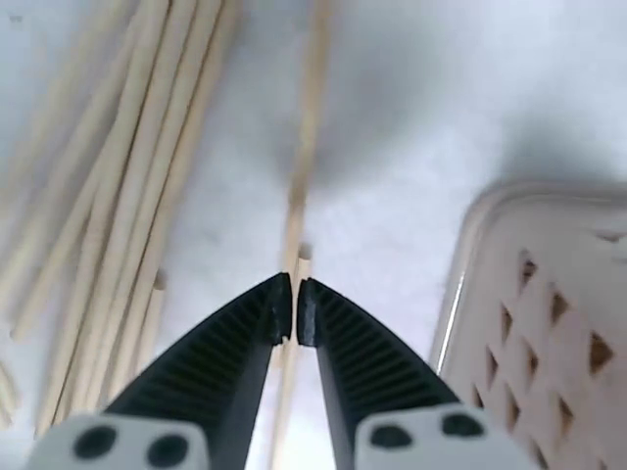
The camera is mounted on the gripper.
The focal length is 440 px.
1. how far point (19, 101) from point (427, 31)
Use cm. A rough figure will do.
Around 12 cm.
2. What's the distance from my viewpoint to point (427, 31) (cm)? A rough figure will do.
Estimated at 12 cm.
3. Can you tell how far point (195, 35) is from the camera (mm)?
120 mm from the camera.
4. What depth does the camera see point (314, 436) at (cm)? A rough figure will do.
Somewhere near 18 cm.
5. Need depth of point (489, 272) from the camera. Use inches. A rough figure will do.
Depth: 6 in.
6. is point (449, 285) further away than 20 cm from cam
No.
